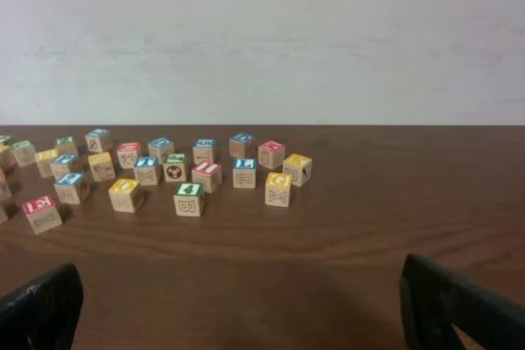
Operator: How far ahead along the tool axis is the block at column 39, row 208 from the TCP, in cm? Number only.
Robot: 23.4
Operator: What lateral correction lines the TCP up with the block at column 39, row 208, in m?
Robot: left 0.223
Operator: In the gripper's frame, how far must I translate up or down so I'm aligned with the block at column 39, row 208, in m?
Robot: down 0.113
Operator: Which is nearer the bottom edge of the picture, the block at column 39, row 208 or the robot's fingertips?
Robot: the robot's fingertips
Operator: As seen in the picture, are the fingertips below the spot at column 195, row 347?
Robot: no
